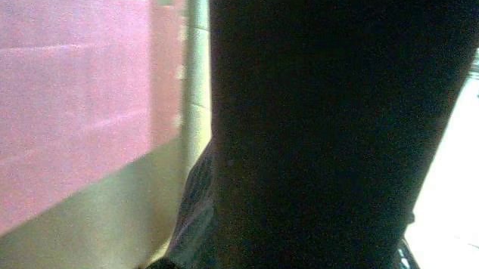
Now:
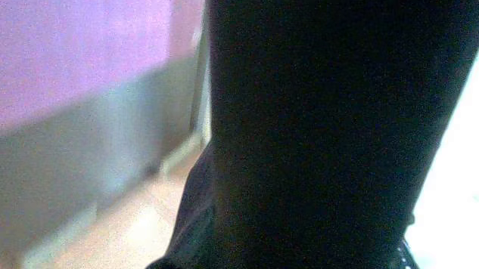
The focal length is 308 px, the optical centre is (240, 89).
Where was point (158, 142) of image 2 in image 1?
[146, 234]
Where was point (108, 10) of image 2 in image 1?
[90, 108]
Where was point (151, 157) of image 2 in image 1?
[140, 252]
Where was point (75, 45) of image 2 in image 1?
[57, 145]
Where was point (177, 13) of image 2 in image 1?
[157, 102]
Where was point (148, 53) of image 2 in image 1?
[131, 142]
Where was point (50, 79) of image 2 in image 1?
[30, 182]
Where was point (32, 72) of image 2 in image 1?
[12, 178]
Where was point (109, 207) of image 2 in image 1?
out of view
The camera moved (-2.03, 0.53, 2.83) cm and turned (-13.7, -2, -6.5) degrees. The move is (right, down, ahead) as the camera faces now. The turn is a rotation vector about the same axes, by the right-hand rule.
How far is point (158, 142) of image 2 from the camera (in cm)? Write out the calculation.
In image 1: (146, 234)
Lens distortion: small
With the camera's turn undone = (146, 234) rotated by (13.7, 2, 6.5) degrees = (154, 141)
Disparity in x = 154 - 158 = -4 px, too small to triangulate
Depth by eye: about 90.5 cm
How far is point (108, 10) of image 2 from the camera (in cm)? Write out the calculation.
In image 1: (90, 108)
Lens distortion: small
With the camera's turn undone = (90, 108) rotated by (13.7, 2, 6.5) degrees = (103, 17)
Disparity in y = 17 - 10 = 7 px, too small to triangulate
Depth by eye: about 51.6 cm
